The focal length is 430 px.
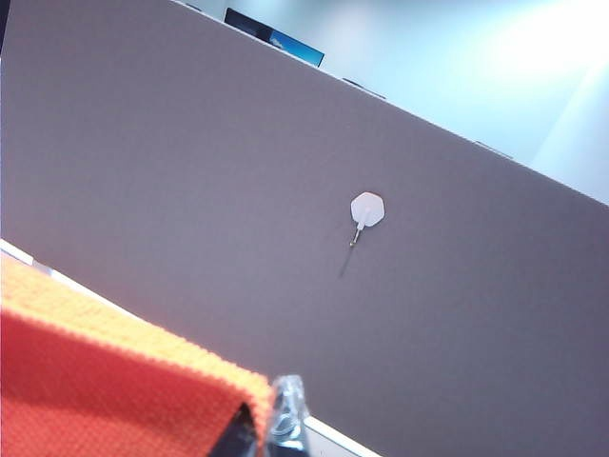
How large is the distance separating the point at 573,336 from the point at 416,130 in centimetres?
22.6

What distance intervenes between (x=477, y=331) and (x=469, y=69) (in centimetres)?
373.6

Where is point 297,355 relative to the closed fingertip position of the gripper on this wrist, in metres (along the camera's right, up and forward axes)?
(-0.004, -0.097, 0.355)

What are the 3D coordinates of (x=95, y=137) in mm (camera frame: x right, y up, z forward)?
(-219, 91, 445)

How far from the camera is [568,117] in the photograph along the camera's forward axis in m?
3.461

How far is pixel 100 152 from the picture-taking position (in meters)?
0.448

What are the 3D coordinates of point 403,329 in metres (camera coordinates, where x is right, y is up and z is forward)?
(0.090, -0.099, 0.416)

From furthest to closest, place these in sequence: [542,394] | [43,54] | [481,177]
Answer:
[43,54] → [542,394] → [481,177]

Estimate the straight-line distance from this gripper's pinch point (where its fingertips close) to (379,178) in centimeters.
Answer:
31.0

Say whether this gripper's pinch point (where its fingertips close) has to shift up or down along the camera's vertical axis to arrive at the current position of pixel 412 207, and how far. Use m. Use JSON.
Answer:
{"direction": "up", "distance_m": 0.055}

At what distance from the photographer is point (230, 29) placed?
0.385m

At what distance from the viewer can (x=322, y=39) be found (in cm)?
397.7

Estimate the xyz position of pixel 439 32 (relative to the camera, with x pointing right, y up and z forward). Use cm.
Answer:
(108.4, 163.2, 365.7)

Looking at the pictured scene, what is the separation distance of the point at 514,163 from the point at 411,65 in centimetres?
374.8

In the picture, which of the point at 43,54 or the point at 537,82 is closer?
the point at 43,54

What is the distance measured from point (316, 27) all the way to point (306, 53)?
0.600m

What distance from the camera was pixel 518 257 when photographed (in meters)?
0.375

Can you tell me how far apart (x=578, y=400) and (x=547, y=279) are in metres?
0.120

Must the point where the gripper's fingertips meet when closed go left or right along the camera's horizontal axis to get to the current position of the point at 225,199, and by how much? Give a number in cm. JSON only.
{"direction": "left", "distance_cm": 7.5}

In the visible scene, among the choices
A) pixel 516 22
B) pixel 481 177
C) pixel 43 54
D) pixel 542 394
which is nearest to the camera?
pixel 481 177

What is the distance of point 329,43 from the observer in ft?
12.995

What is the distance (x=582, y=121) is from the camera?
326.3cm

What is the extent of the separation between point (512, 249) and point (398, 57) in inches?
149.17

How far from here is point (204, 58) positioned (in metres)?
0.397

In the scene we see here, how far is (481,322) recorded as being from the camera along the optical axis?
39.6cm

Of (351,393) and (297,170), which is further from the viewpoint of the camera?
(351,393)

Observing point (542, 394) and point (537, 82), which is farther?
point (537, 82)
